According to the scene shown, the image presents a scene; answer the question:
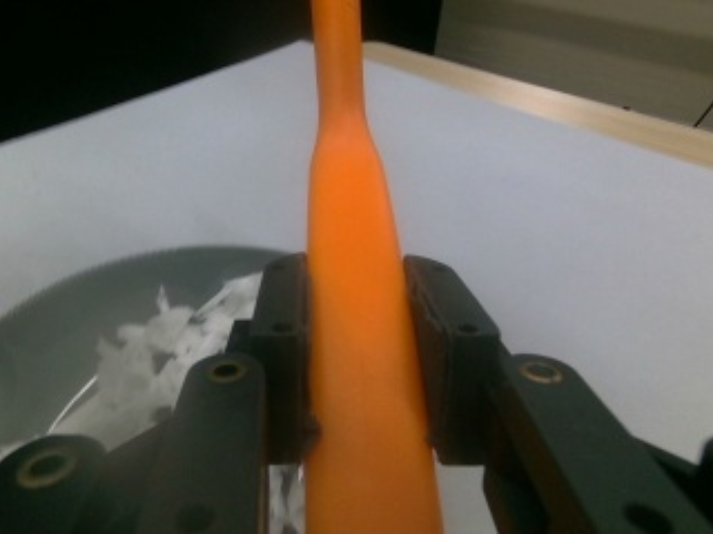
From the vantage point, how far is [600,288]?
0.772 ft

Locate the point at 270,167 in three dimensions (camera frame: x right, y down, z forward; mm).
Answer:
(-58, -66, 320)

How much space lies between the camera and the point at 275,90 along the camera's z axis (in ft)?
1.385

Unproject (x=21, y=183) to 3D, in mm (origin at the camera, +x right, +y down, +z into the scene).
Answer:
(-228, -57, 308)

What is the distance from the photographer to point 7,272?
0.242m

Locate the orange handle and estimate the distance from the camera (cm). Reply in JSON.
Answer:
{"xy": [355, 310], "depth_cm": 9.5}

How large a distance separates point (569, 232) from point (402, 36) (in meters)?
1.051

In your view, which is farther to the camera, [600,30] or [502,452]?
[600,30]

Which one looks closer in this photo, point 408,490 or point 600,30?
point 408,490

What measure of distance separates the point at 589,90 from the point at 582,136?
1.177 m

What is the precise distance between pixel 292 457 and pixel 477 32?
1.619m

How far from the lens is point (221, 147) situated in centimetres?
34.2

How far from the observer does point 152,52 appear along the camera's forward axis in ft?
2.078

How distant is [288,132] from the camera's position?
14.19 inches

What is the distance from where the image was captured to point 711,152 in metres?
0.366

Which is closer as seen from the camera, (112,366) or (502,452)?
(502,452)

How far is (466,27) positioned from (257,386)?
164.2cm

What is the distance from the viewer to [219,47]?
0.698 metres
